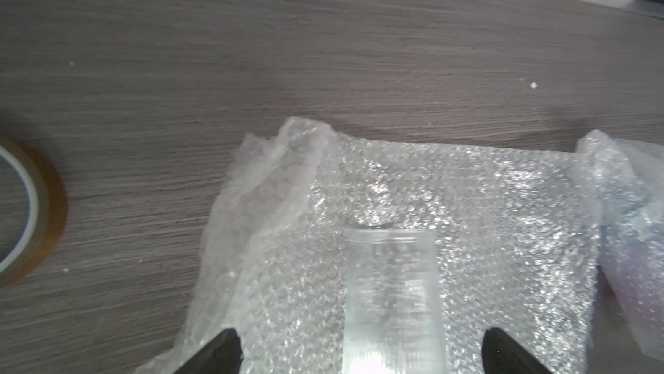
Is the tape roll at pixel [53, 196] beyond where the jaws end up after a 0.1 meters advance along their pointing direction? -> no
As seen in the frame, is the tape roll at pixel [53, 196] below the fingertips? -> no
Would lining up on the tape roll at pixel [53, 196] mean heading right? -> no
